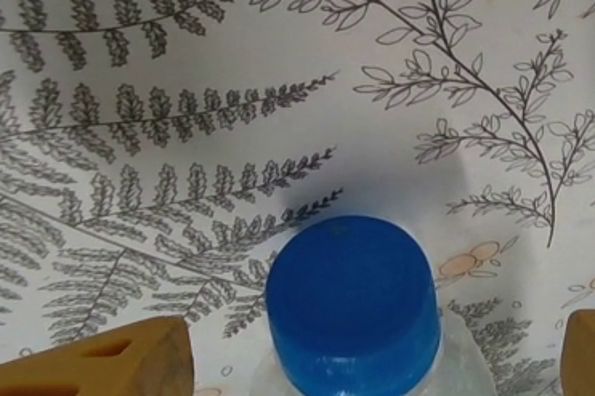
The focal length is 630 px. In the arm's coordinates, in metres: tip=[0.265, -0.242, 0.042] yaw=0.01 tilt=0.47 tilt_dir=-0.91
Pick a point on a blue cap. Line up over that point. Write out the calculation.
Blue cap: at (352, 311)
Spot straight below the gripper: (319, 174)
Gap right in the image ≈ -0.001 m
Gap up in the image ≈ -0.009 m
Image right, in the arm's axes = (cos(yaw), sin(yaw)) = (cos(0.01), sin(0.01)) = (1.000, 0.010)
Image up, in the arm's axes = (-sin(yaw), cos(yaw)) = (-0.010, 1.000)
Move = gap right × image right + gap up × image up = -0.001 × (1.000, 0.010) + (-0.009) × (-0.010, 1.000) = (-0.001, -0.009) m
Goal = tip + move = (0.265, -0.242) + (-0.001, -0.009) = (0.264, -0.251) m
Distance to move = √((-0.001)² + (-0.009)²) = 0.009 m
Lined up to begin with (within 0.02 m)? 0.009 < 0.02, so yes
